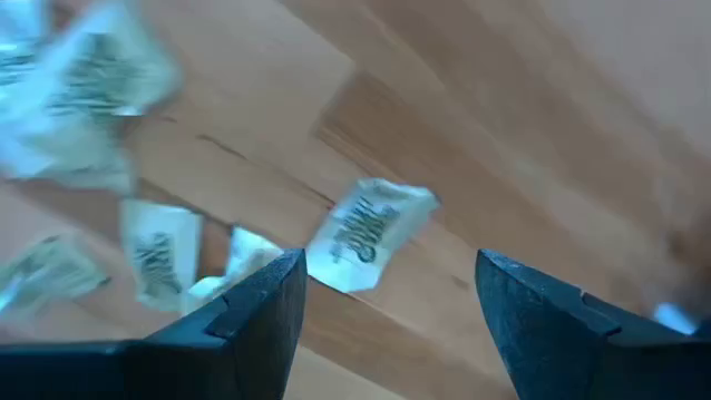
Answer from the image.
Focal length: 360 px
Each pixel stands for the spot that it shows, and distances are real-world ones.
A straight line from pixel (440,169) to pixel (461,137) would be 1.5 cm long.
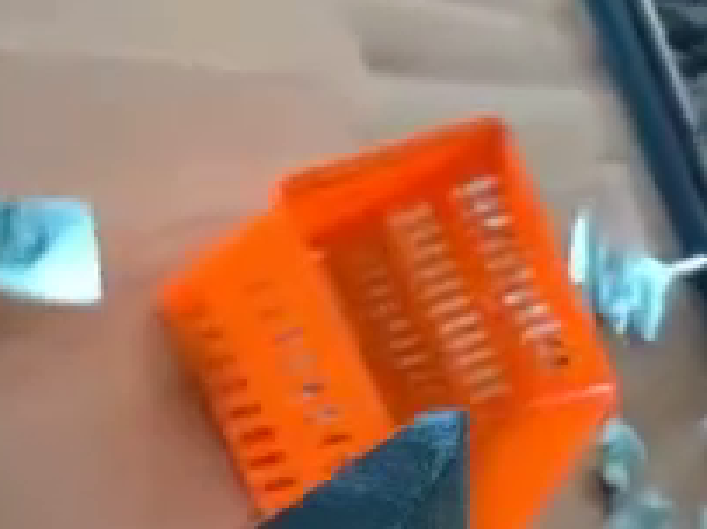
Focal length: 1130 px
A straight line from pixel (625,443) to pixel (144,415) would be 29.6 cm long.
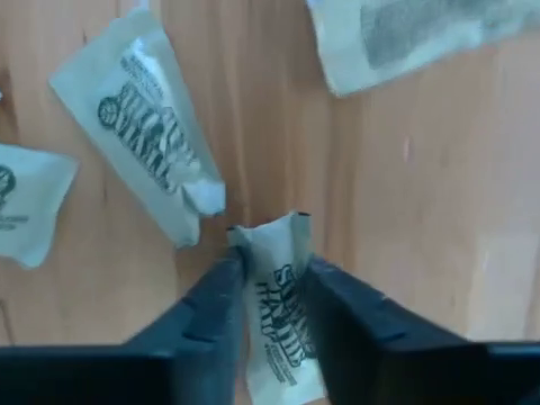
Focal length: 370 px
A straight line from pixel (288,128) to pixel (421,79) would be 3.3 cm long.
